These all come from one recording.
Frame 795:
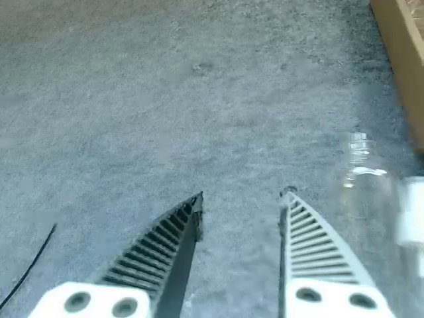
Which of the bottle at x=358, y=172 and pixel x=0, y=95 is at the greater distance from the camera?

pixel x=0, y=95

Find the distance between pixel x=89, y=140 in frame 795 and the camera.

0.270 meters

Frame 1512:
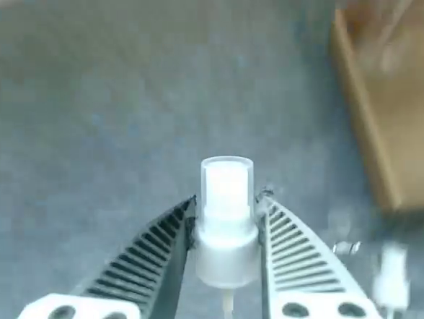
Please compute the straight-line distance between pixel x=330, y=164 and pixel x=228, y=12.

0.172 meters

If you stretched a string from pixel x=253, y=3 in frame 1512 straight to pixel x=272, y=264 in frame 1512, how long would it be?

0.283 meters

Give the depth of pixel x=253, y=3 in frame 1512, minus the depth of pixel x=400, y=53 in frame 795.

0.101 meters

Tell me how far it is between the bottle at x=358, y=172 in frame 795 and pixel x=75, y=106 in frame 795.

0.254 meters

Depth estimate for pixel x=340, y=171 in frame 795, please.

0.210 meters

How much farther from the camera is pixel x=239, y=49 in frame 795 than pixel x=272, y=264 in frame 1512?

0.179 meters

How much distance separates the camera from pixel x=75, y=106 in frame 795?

0.290 meters

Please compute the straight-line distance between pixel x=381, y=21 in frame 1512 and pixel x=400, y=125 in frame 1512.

0.086 meters

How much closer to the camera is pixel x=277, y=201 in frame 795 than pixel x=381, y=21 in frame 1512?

0.056 meters

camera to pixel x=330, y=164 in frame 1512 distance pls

0.277 meters

